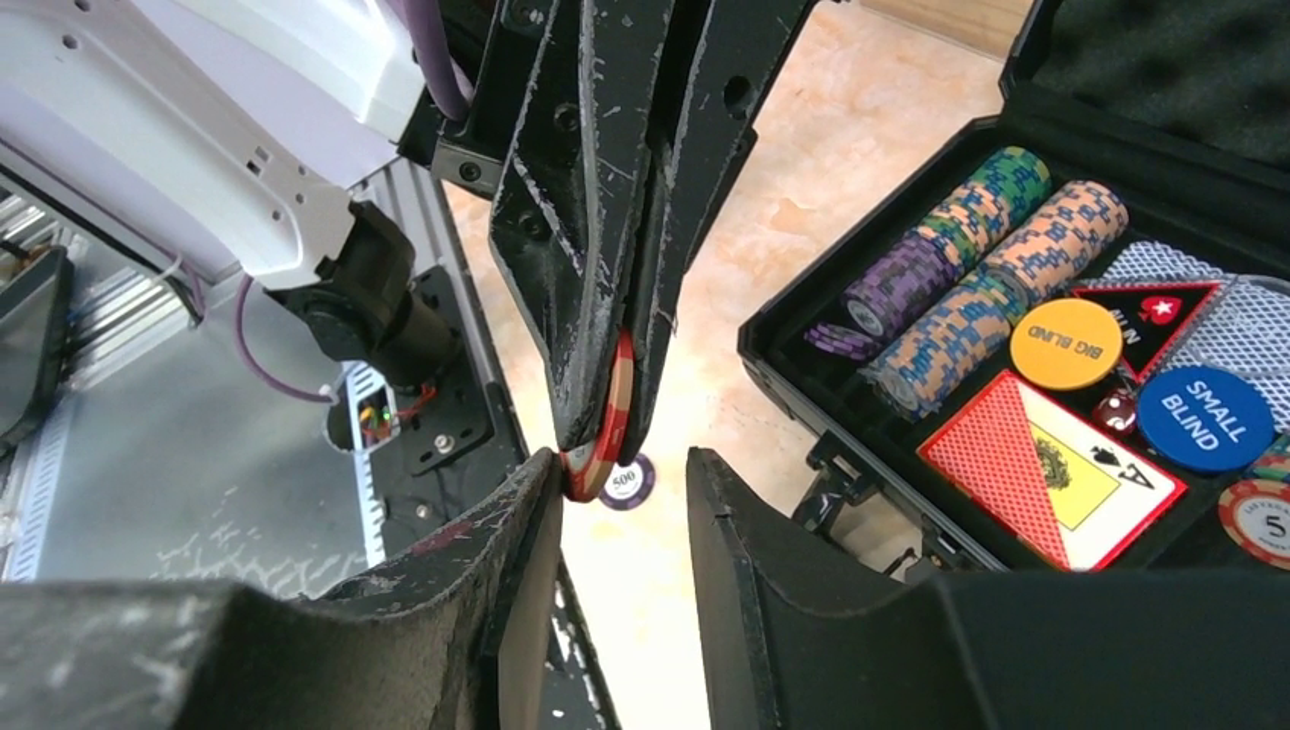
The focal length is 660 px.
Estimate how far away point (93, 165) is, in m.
0.604
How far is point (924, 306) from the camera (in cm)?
36.5
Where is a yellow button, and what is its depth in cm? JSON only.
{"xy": [1068, 341], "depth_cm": 32.2}
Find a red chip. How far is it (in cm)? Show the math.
Location: (589, 463)
Edges: (568, 498), (634, 366)
Size in the image = sqrt((634 - 568)^2 + (498 - 366)^2) = 148 px
Actual size: about 3.0 cm
Distance from the camera = focal length * actual size / size in the image = 660 * 3.0 / 148 = 13.4 cm
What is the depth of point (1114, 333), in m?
0.310
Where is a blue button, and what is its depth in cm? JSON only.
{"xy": [1207, 425], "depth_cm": 28.6}
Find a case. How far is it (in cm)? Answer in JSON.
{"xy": [1144, 84], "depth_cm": 34.1}
